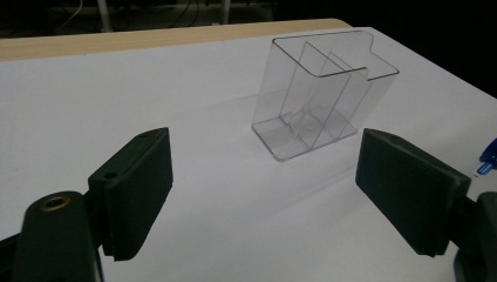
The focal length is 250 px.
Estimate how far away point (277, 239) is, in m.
0.20
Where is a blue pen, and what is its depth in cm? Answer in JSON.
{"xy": [489, 155], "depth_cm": 15.2}
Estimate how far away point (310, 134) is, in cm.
24.5
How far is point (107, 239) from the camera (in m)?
0.07
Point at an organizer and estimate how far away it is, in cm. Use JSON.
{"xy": [328, 79], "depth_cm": 19.5}
